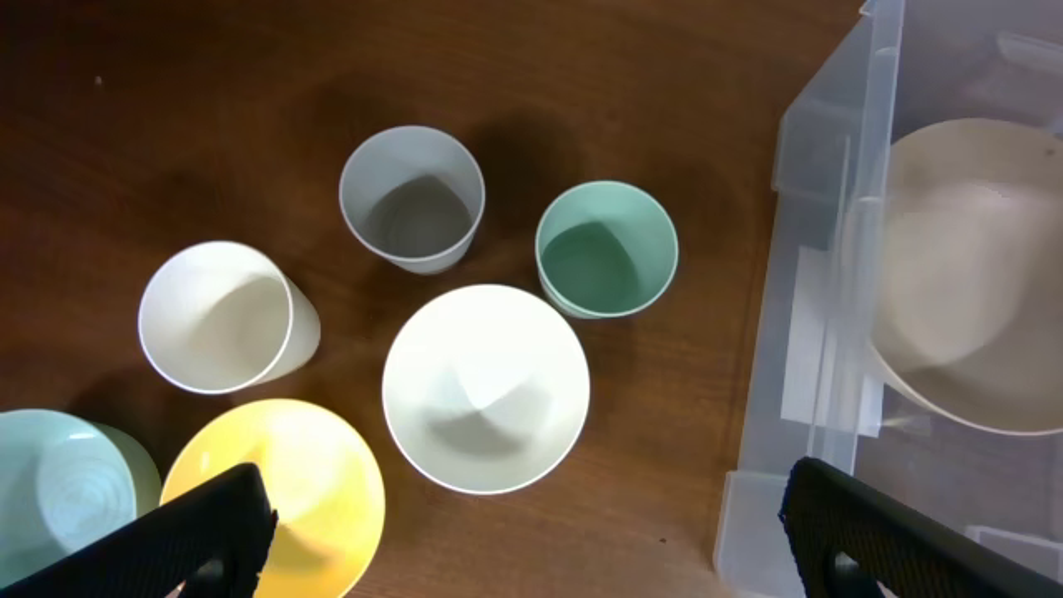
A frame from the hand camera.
(1) The white bowl at (x=485, y=371) width? Tell me briefly.
Solution: That'd be about 12.0 cm.
(2) Between the yellow bowl at (x=283, y=434) and the white bowl at (x=485, y=371), what's the distance? Tell me briefly.
Solution: Somewhere around 13.2 cm.
(3) depth of the green cup at (x=607, y=241)
Tell me briefly.
Solution: Estimated at 36.9 cm.
